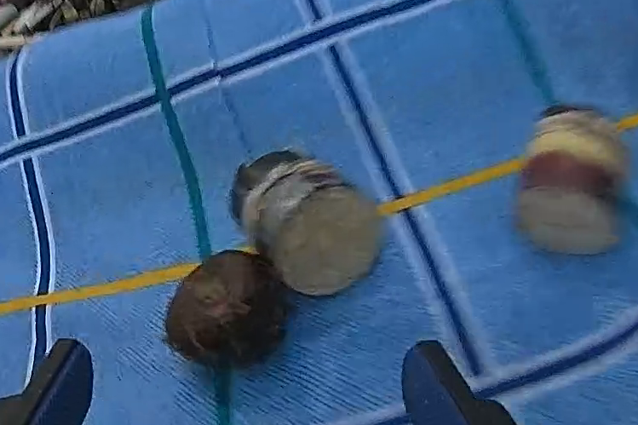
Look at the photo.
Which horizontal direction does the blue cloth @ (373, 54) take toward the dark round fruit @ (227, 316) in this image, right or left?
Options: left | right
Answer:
left
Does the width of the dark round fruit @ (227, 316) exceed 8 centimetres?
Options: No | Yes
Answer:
No
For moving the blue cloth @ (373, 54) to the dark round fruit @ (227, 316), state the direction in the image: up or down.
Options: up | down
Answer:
down
